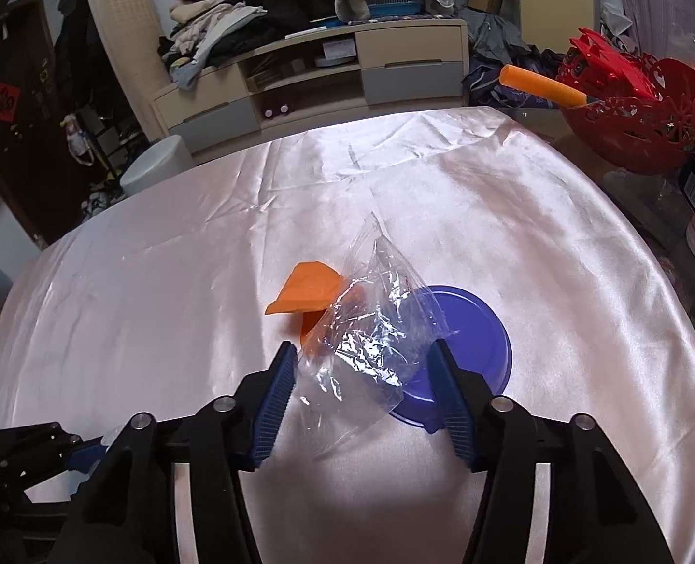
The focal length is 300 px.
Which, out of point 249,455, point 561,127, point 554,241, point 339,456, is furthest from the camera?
point 561,127

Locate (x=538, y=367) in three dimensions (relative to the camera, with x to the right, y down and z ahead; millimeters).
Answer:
(93, 43, 119)

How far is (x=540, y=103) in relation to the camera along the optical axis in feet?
3.000

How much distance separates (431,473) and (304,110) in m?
1.454

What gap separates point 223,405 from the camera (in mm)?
76

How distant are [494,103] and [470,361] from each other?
132.8cm

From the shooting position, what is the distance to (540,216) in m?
0.171

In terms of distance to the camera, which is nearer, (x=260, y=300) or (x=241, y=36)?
(x=260, y=300)

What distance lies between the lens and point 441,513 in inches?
3.63

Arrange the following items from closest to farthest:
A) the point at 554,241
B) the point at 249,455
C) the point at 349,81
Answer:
the point at 249,455 < the point at 554,241 < the point at 349,81

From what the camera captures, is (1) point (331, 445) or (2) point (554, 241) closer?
(1) point (331, 445)

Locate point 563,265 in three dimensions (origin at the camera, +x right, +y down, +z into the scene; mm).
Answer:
(132, -9, 146)

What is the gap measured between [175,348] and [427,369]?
158mm

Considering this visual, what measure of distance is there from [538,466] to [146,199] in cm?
47.6

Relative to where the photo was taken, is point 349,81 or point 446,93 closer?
point 446,93

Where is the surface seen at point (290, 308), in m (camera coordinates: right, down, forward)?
(-0.028, 0.013, 0.142)

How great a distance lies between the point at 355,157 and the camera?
0.868ft

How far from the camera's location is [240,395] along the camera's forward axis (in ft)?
0.275

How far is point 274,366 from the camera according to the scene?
3.93 inches

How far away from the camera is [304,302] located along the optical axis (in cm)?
14.1

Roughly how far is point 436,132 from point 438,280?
19.2 centimetres

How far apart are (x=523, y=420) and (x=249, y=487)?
4.85 inches

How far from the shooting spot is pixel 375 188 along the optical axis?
22.7 centimetres
